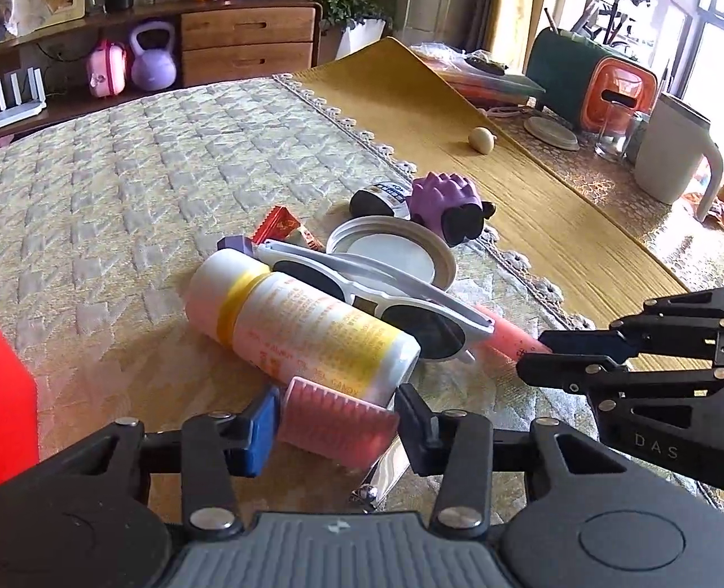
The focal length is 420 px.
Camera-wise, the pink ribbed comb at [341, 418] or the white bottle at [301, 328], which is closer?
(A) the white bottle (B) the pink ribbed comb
(B)
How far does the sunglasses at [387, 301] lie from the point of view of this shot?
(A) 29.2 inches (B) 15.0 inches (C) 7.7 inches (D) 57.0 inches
(C)
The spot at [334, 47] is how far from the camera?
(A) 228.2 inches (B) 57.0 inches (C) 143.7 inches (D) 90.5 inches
(B)
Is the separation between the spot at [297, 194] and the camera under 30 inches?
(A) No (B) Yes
(B)
